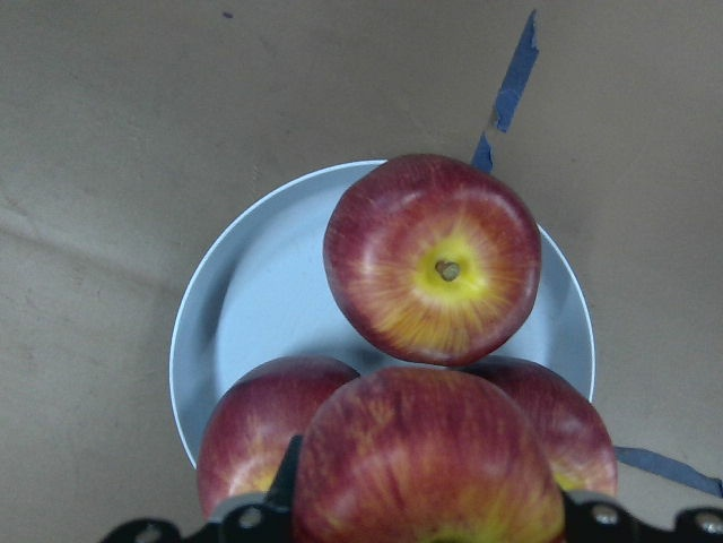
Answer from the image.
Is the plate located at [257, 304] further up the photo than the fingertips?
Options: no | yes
yes
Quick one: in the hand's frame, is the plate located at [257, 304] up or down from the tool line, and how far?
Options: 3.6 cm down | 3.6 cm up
3.6 cm up
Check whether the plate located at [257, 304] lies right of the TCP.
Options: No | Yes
No
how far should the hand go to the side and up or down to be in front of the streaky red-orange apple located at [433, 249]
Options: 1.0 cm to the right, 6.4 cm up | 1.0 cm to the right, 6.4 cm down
1.0 cm to the right, 6.4 cm up
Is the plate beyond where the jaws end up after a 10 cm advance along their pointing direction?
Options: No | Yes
No
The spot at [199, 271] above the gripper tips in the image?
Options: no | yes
yes
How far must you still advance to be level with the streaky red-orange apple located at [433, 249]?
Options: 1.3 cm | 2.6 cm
1.3 cm
